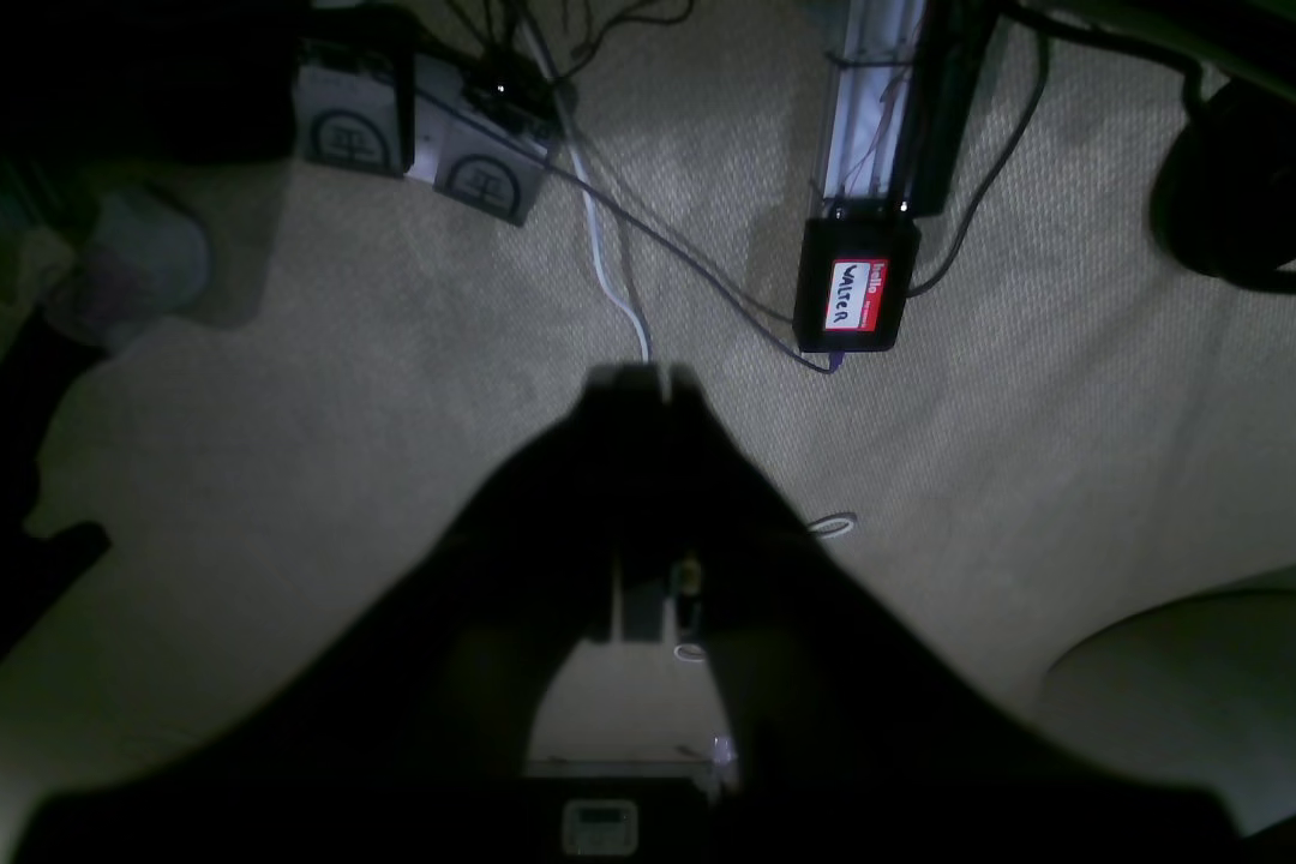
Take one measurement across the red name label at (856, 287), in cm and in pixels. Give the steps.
Real span ≈ 6.8 cm
Endpoints: (849, 332), (861, 261)
Apparent span = √((861 - 849)² + (332 - 261)²) = 72 px
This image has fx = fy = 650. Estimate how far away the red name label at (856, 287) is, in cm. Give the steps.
Distance = focal length · real span / apparent span = 650 · 6.8 / 72 = 61.4 cm
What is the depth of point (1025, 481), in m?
0.849
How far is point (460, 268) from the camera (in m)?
0.693
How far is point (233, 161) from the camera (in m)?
0.625
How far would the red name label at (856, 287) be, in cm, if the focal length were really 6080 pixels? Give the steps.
Distance = focal length · real span / apparent span = 6080 · 6.8 / 72 = 574.2 cm
